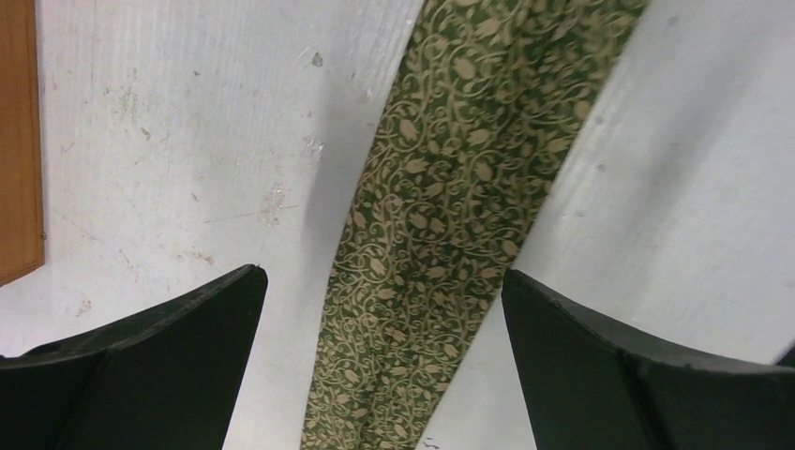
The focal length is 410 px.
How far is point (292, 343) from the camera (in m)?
0.21
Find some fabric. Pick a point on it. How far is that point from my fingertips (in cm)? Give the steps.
Where the fingertips would meet: at (381, 276), depth: about 14.9 cm
Fabric: at (509, 60), depth: about 14.0 cm
Forward = object depth - fingertip depth = 14.0 - 14.9 = -0.9 cm
Right of the fingertips: about 4.5 cm
Down from the fingertips: about -7.6 cm
Straight-line distance = sqrt(forward^2 + right^2 + down^2) = sqrt((-0.9)^2 + 4.5^2 + (-7.6)^2) = 8.9 cm
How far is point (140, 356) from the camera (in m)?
0.08
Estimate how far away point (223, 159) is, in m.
0.18
